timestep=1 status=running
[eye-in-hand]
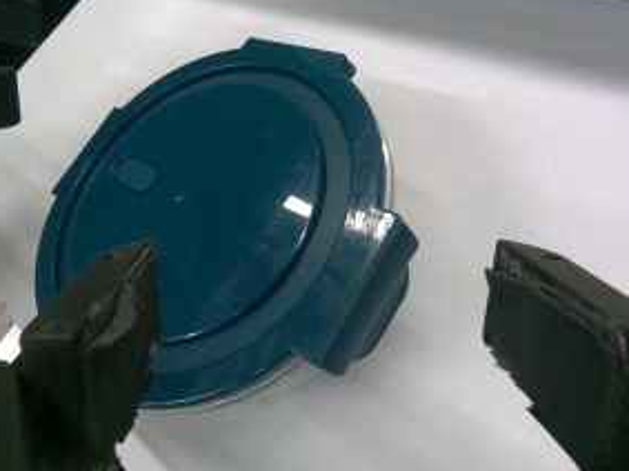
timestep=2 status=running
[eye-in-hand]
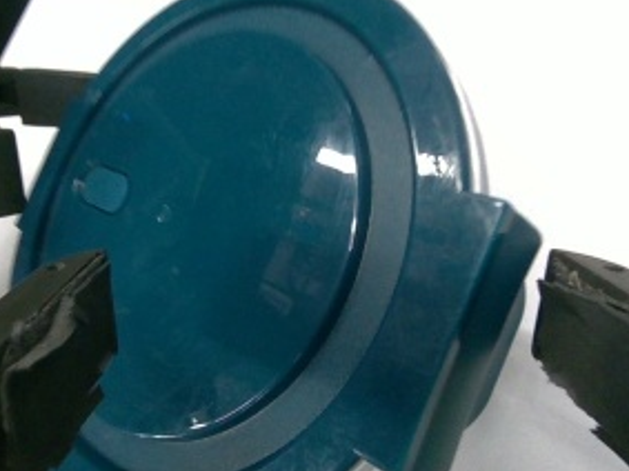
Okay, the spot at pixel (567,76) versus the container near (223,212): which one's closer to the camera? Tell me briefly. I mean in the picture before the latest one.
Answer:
the container near (223,212)
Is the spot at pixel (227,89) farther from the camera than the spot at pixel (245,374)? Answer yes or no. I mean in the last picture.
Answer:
yes
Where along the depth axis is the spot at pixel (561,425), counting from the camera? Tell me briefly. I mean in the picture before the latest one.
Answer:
Its depth is about 7.9 cm.
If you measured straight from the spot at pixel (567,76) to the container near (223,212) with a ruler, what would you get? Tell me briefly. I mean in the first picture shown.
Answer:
Straight line: 16.6 cm.
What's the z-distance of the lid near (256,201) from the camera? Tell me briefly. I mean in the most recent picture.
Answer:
10.3 cm, roughly.
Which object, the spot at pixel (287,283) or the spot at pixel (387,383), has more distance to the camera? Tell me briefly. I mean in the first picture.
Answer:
The spot at pixel (387,383) is farther.
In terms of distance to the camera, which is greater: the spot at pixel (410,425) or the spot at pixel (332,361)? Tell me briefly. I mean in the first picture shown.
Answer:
The spot at pixel (410,425) is further.
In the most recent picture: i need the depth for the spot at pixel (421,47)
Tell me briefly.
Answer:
8.9 cm.
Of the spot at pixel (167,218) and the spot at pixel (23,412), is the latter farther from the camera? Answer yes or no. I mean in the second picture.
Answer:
no
